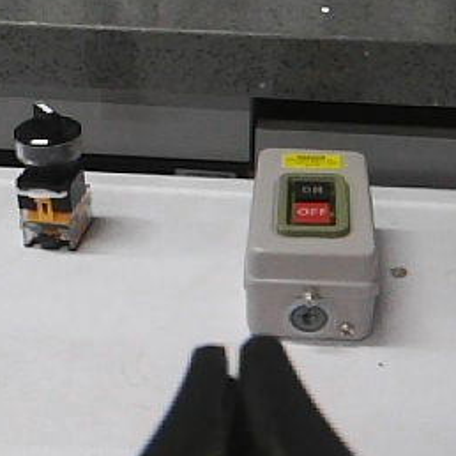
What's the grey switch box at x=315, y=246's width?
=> 5.6 cm
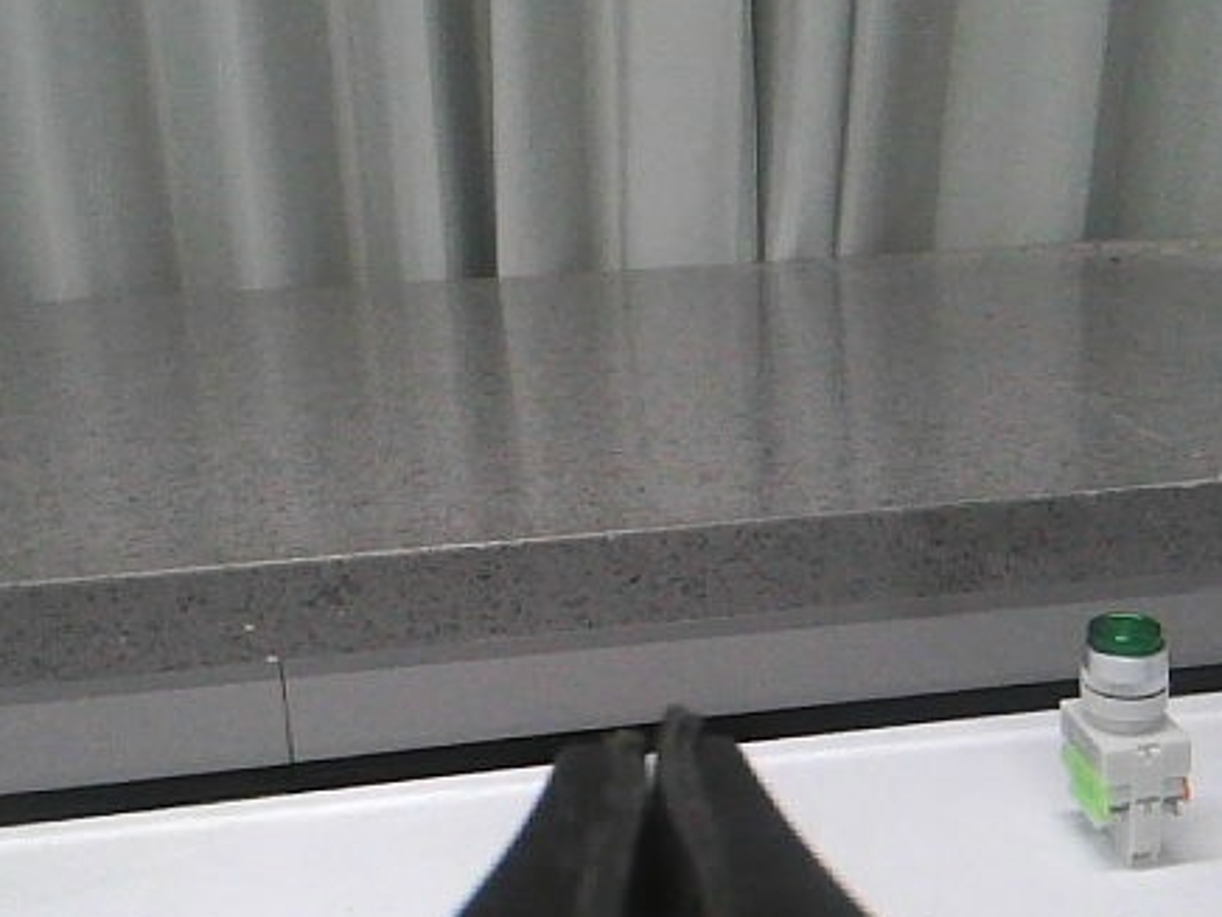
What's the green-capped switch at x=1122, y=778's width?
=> 3.9 cm
